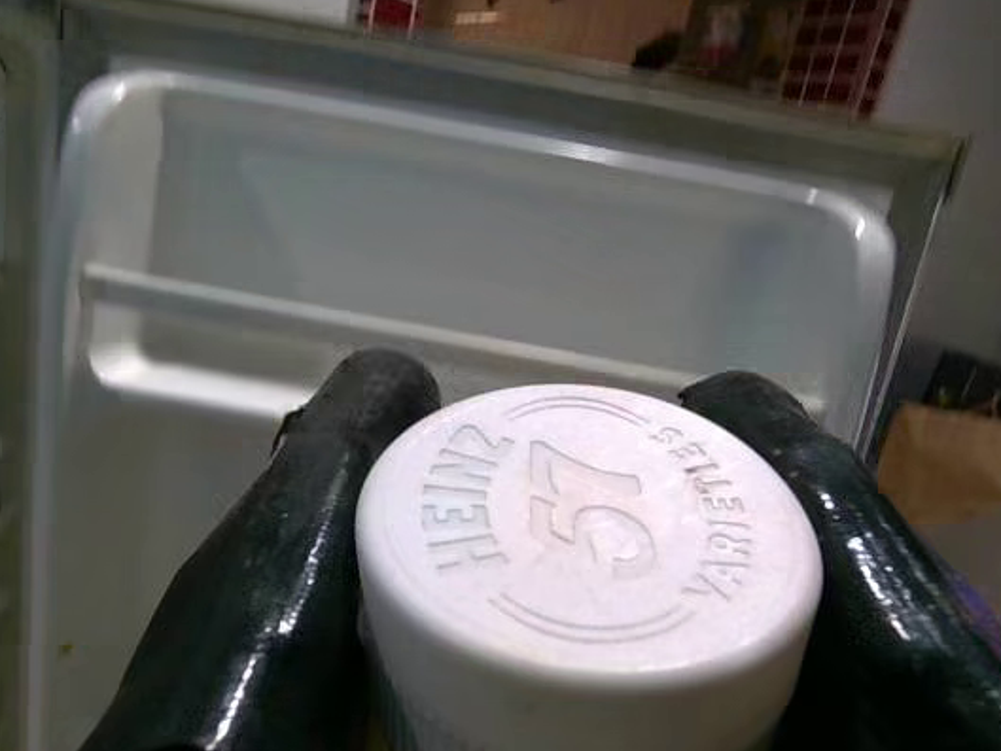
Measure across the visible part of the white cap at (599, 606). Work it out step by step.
True size ≈ 3.4 cm
Edges: (366, 606), (814, 606)
Size in pixels = 814 - 366 = 448 px
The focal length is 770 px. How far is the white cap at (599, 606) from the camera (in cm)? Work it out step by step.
Depth = focal length × true size / size in pixels = 770 × 3.4 / 448 = 5.8 cm
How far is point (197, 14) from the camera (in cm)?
36.2
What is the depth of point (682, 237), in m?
0.364
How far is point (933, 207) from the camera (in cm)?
36.2
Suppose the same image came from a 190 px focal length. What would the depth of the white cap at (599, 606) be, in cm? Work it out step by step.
Depth = focal length × true size / size in pixels = 190 × 3.4 / 448 = 1.4 cm
